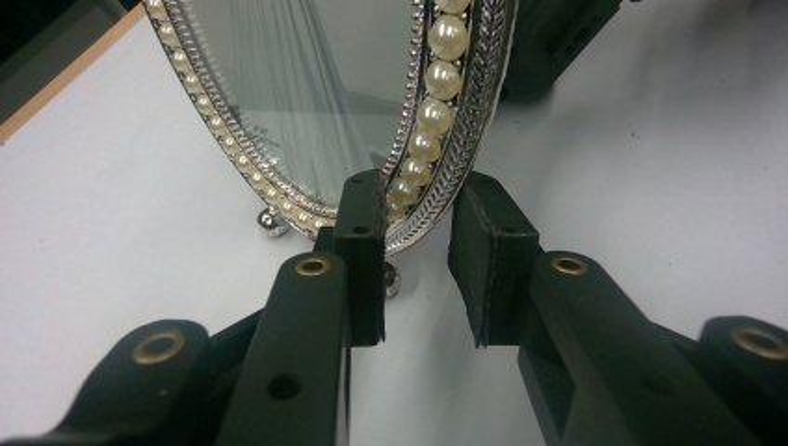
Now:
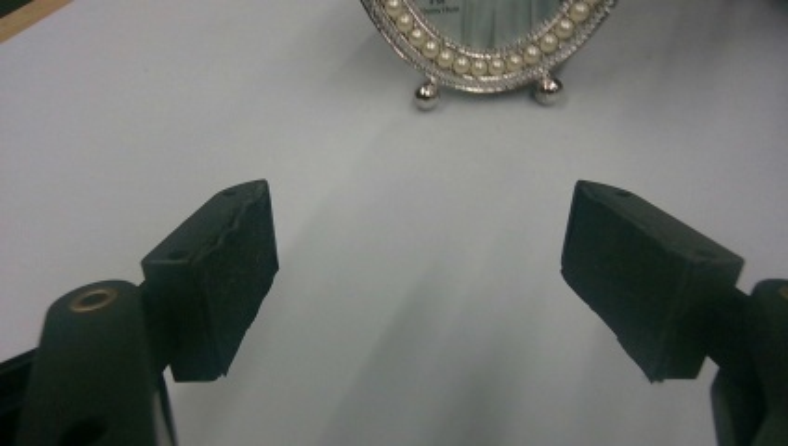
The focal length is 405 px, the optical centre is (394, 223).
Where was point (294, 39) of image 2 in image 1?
[198, 170]
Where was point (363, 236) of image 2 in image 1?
out of view
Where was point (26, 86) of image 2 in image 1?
out of view
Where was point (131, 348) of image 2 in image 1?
on the gripper
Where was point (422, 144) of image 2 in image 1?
hidden
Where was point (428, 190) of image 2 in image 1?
hidden
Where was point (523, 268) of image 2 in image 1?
out of view
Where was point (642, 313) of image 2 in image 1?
on the gripper
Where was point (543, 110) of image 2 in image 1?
hidden
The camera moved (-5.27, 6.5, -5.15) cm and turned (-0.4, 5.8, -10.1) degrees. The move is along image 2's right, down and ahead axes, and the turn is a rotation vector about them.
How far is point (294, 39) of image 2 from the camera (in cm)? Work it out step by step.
In image 1: (198, 170)
Lens distortion: small
With the camera's turn undone = (198, 170) rotated by (0.4, -5.8, 10.1) degrees = (158, 125)
Shift in x = 158 - 294 = -136 px
Pixels from centre = 158 - 394 = -236 px
Depth = (focal length * move right - pixels from centre * move ahead) / shift = (405 * (-5.27) - (-236) * (-5.15)) / (-136) = (-2134.35 - 1215.4) / (-136) = -3349.75 / (-136) = 24.6 cm
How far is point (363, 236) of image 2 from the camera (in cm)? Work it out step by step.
In image 1: out of view, so can't triangulate
Depth by eye ~ 16.0 cm
